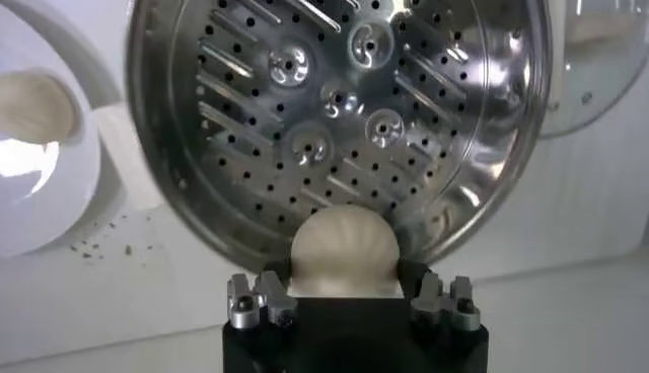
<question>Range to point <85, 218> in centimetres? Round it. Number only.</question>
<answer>44</answer>
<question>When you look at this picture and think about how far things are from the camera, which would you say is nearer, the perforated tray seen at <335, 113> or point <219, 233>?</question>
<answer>point <219, 233></answer>
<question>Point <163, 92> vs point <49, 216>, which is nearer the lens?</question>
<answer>point <163, 92></answer>
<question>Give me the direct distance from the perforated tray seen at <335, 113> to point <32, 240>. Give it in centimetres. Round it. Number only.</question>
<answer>43</answer>
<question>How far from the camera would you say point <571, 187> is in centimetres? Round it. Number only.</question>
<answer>54</answer>
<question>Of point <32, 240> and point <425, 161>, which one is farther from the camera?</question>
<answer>point <32, 240></answer>
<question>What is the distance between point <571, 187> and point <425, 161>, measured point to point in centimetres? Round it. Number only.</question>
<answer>38</answer>
